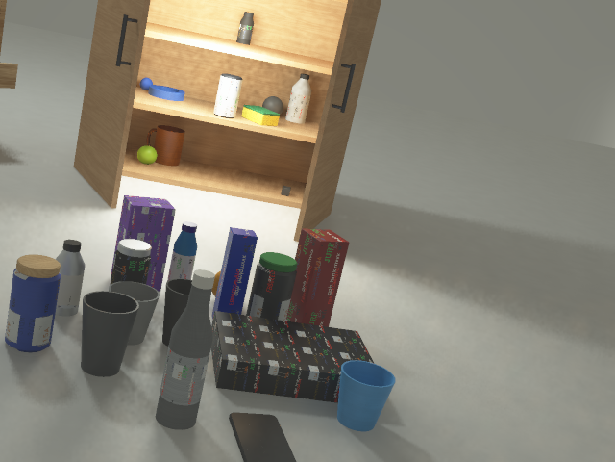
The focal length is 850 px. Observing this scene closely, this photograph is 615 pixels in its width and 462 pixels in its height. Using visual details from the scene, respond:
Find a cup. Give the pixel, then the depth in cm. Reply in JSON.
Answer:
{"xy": [361, 397], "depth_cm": 130.4}

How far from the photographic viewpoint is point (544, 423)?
1.512 m

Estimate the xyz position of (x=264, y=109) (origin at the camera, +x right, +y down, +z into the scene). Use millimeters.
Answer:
(-130, -369, 2564)

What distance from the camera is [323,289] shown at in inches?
65.31

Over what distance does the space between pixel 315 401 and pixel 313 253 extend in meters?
0.337

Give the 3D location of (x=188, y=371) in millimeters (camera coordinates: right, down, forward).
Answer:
(-167, 197, 1188)

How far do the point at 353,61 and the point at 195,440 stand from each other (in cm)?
132.7

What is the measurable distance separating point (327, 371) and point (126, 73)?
1.052 meters

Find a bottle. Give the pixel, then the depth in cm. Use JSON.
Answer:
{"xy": [187, 358], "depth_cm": 118.2}

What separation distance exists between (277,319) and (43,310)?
1.529 feet

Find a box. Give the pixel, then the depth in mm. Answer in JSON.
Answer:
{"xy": [317, 276], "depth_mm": 1640}

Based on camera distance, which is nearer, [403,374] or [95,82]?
[403,374]

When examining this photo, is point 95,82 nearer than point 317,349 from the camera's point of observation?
No

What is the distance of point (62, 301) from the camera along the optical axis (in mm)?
1479

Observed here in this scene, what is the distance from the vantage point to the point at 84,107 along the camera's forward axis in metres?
2.382

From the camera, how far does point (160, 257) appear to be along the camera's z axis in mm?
1667

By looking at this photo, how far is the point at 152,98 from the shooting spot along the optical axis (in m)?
2.536

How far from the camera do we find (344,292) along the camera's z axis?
6.359 ft

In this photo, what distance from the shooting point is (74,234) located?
6.248 ft
